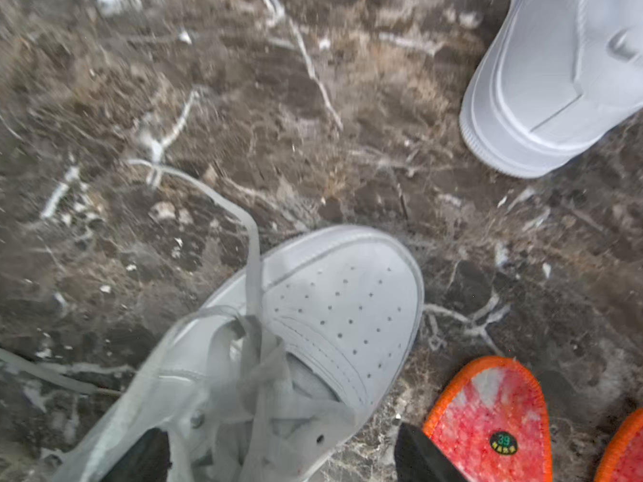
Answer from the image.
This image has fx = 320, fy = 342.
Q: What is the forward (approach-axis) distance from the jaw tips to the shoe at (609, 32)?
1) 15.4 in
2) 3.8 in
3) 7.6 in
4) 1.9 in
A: 2) 3.8 in
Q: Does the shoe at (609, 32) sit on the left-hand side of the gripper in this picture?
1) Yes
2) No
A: 2) No
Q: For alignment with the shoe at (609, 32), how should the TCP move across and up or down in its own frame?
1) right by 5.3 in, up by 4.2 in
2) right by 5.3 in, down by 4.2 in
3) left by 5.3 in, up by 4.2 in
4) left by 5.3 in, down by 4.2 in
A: 1) right by 5.3 in, up by 4.2 in
